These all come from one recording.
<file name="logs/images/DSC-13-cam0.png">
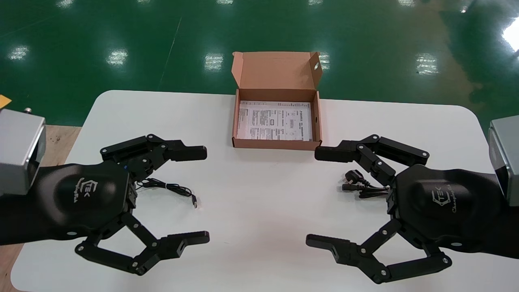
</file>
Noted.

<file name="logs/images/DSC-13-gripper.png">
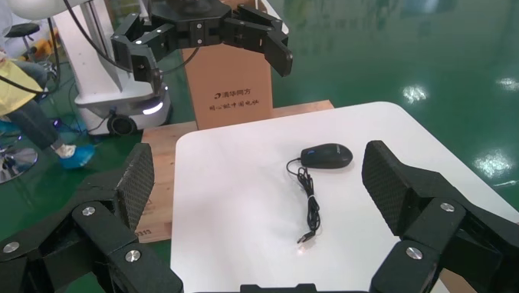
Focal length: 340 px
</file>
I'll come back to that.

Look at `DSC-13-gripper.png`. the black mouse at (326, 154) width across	5 cm.
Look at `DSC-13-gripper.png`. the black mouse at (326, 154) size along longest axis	10 cm.
